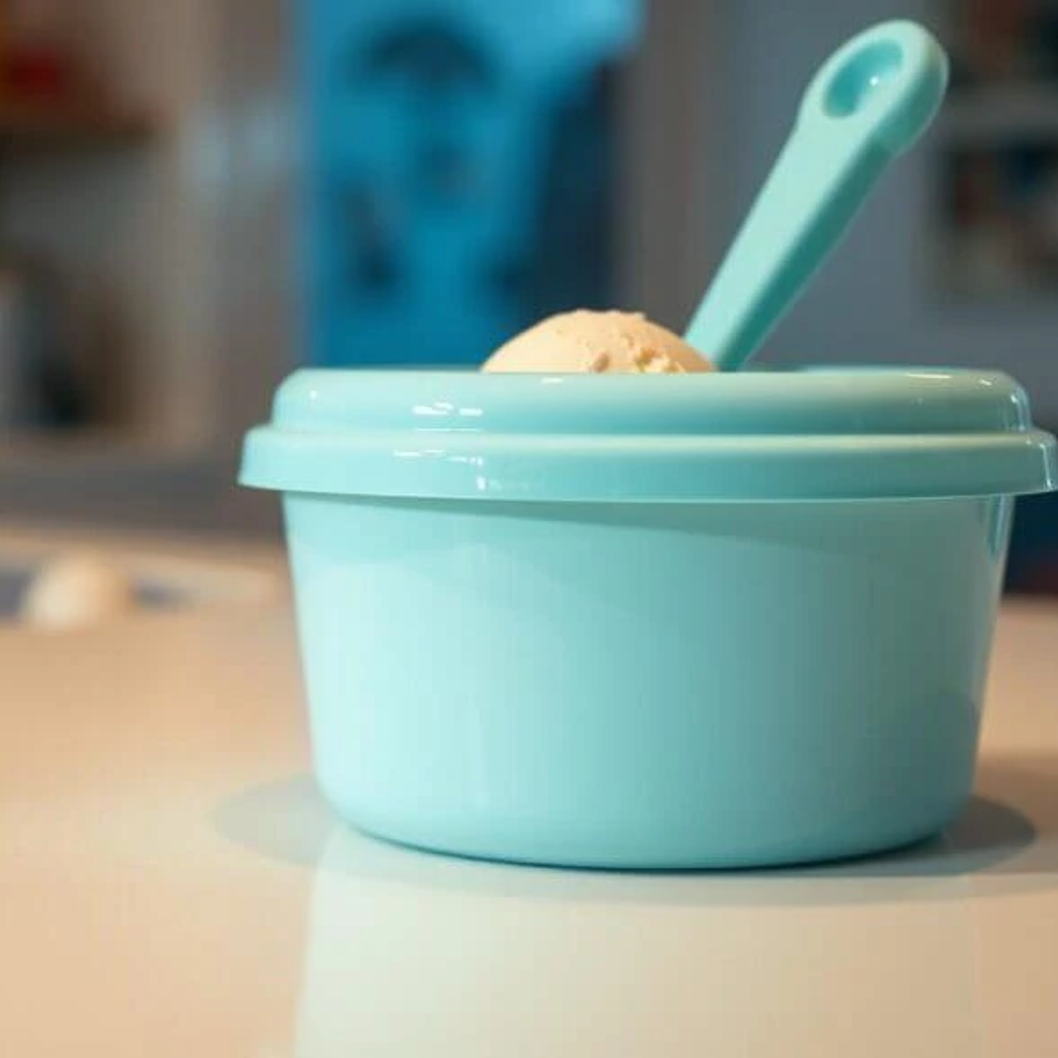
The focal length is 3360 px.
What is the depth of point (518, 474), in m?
0.517
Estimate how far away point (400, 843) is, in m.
0.554
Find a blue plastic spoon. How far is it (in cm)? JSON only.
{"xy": [820, 179], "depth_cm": 55.5}
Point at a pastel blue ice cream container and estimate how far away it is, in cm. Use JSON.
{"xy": [646, 603], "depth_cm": 52.2}
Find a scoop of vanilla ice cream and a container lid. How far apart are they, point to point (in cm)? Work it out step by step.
Scoop of vanilla ice cream: at (597, 348), depth ~ 55.9 cm
Container lid: at (651, 436), depth ~ 51.4 cm
Offset across the image ~ 1.7 cm
Depth offset = 55.9 - 51.4 = 4.5 cm
Distance = sqrt(offset across the image**2 + depth offset**2) = sqrt(1.7**2 + 4.5**2) = 4.8 cm
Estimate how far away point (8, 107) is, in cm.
249.9
